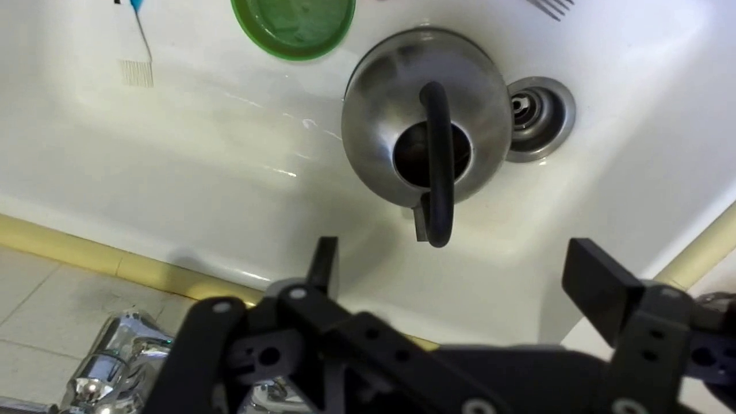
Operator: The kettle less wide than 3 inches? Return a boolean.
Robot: false
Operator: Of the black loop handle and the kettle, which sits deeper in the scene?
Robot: the kettle
